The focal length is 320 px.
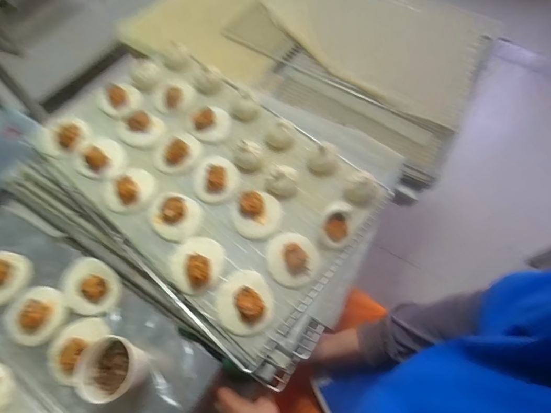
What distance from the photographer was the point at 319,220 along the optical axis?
1.833ft

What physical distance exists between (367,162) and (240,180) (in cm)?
26.2

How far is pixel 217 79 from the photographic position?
26.53 inches

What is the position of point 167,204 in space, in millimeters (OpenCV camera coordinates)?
(-179, -3, 531)

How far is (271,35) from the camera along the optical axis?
0.81 metres

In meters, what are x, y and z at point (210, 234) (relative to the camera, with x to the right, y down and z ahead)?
(-0.109, 0.047, 0.536)

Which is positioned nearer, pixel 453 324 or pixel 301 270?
pixel 453 324

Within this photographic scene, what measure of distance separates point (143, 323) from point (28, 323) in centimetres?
16.2

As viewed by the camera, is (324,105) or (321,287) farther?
(324,105)

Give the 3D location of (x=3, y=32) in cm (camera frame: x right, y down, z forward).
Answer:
(-154.7, -99.0, 181.5)

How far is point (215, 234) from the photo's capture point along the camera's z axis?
1.759 feet

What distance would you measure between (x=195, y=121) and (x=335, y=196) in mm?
311

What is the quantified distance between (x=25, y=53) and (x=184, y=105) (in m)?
1.97

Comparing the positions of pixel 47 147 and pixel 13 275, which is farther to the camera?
pixel 47 147

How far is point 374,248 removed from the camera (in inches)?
59.17

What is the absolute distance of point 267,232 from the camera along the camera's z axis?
54.1 centimetres

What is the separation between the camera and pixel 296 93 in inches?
28.91

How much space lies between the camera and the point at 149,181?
57.6 centimetres

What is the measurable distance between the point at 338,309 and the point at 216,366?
206mm

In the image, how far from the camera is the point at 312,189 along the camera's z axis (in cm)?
58.6

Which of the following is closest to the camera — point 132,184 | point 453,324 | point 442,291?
point 453,324

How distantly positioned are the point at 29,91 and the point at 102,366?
2.31 metres

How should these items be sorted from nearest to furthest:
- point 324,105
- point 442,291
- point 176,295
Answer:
1. point 176,295
2. point 324,105
3. point 442,291
